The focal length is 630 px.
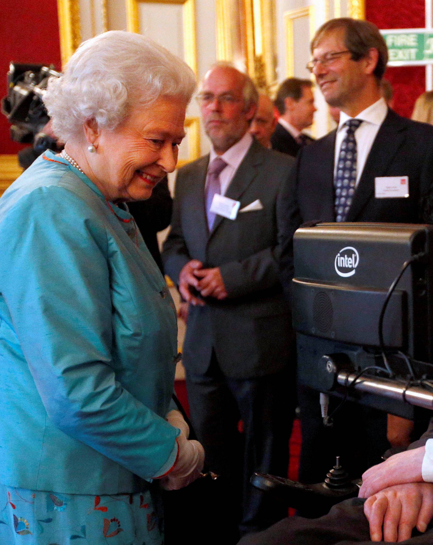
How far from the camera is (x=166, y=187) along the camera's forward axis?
252 cm

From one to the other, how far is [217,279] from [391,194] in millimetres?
765

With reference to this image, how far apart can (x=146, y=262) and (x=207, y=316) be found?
134 cm

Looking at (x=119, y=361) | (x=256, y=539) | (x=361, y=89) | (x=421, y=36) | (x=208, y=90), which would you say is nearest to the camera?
(x=256, y=539)

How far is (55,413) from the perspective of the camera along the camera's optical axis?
1128 millimetres

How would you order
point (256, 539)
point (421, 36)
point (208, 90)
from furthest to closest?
point (421, 36), point (208, 90), point (256, 539)

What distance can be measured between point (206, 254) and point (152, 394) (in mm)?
1464

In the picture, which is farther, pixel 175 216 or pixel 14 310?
pixel 175 216

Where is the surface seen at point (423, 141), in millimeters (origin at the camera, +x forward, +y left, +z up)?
(2236, -733, 466)

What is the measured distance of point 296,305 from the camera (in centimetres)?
122

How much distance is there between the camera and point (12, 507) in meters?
1.21

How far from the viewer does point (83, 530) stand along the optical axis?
1.20 m

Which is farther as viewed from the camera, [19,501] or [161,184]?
[161,184]

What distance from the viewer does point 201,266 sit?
2.65 meters

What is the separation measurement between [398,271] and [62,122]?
0.71 m

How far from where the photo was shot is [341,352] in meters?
1.14

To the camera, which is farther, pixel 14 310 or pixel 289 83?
pixel 289 83

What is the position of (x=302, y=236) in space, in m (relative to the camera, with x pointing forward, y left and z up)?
(1.18, -0.16, 0.07)

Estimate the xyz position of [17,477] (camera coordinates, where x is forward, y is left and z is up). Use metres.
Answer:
(1.18, 0.37, -0.38)

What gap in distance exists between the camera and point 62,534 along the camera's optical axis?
1197 millimetres

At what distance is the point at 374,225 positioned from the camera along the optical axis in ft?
3.53

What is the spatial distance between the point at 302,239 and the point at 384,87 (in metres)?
2.94

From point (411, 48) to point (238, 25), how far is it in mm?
1490
